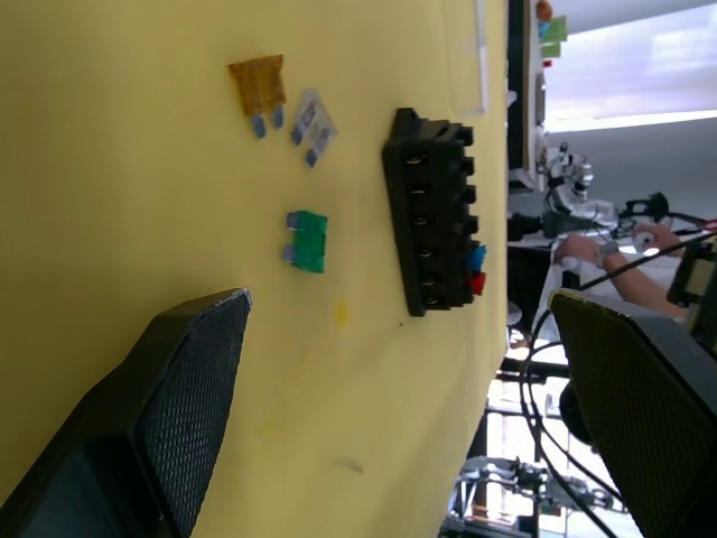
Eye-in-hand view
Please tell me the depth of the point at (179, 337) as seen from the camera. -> about 7.0 cm
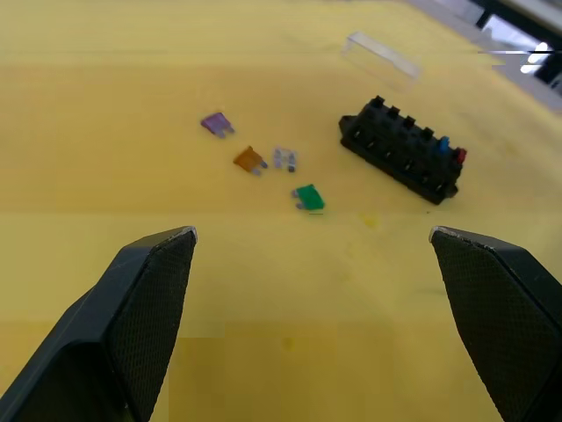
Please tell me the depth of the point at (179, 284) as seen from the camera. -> about 8.9 cm
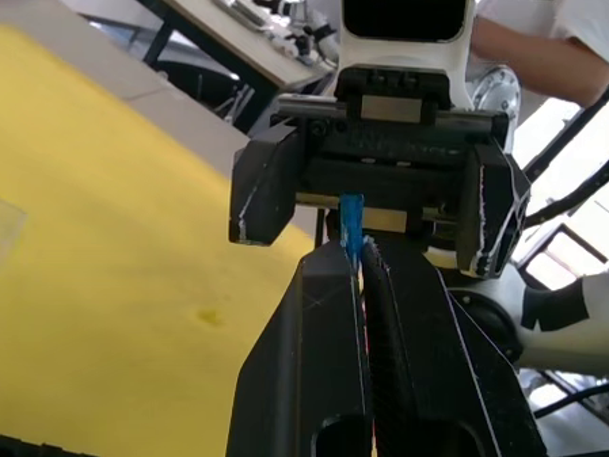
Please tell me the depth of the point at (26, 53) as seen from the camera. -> about 53.3 cm
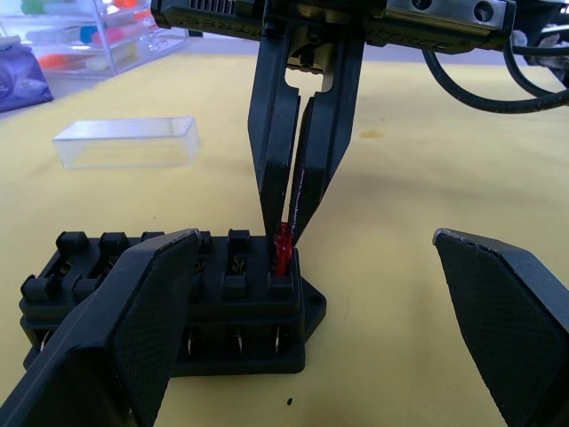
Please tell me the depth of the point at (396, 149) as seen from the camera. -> about 25.9 cm
